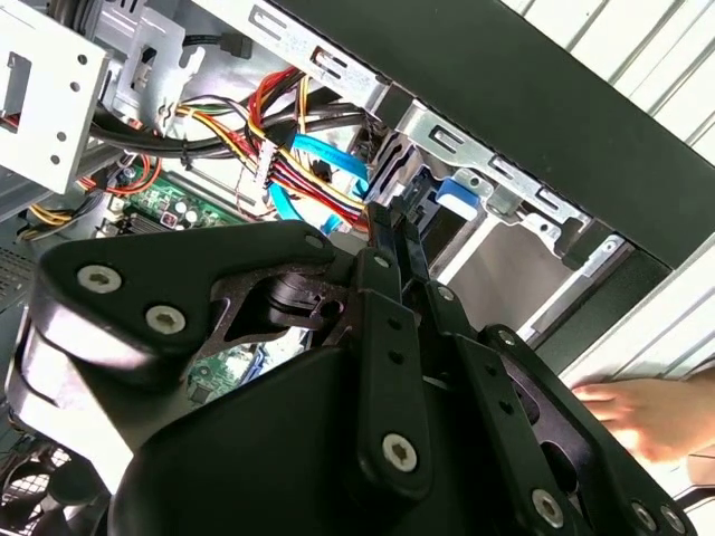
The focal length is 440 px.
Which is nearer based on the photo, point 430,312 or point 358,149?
point 430,312

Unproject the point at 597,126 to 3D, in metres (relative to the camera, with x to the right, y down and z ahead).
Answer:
(0.080, -0.046, 0.145)

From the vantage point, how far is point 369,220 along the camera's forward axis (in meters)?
0.159

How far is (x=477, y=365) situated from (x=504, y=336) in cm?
3.3

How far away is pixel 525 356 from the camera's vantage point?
0.387ft

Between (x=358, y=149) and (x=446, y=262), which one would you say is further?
(x=358, y=149)

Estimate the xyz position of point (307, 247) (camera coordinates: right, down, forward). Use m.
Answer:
(-0.012, -0.005, 0.114)

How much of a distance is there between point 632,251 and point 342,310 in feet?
0.397

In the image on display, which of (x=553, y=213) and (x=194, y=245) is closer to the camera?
(x=194, y=245)

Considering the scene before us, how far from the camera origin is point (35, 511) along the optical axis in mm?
321

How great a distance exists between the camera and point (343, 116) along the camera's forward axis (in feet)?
0.794

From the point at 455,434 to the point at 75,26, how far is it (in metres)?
0.179

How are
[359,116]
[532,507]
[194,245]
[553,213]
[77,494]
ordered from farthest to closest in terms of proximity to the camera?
[77,494] > [359,116] > [553,213] > [194,245] > [532,507]

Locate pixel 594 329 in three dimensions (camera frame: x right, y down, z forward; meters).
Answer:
(0.099, 0.027, 0.183)

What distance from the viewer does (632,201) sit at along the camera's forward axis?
157mm

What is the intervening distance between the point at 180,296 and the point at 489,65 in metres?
0.117

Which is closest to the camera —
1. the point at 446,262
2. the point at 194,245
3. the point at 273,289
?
the point at 194,245

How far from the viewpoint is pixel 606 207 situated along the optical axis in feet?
0.519

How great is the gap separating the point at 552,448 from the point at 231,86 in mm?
289

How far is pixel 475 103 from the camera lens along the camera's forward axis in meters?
0.143

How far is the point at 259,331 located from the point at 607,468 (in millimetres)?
82

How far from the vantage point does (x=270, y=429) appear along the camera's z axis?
0.067 m

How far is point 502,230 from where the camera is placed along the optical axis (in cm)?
29.6
